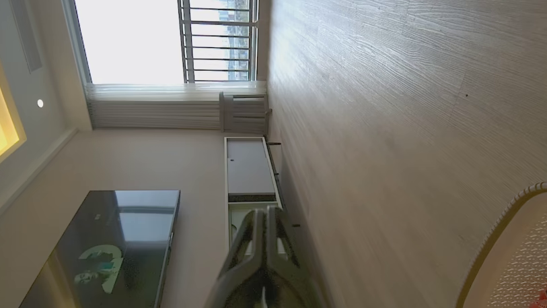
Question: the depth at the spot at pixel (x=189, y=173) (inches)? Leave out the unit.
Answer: 117.4

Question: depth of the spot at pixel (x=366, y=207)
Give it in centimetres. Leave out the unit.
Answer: 120.2

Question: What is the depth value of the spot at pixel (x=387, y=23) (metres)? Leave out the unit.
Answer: 1.015

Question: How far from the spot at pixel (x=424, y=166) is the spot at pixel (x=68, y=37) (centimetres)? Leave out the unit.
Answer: 343.2

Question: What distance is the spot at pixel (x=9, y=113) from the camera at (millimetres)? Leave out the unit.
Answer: 2632

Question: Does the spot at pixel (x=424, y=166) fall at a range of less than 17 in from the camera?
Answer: No.

